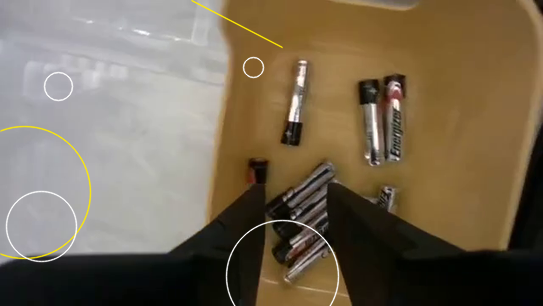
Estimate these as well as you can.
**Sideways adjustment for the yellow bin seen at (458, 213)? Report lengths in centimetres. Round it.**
right by 7 centimetres

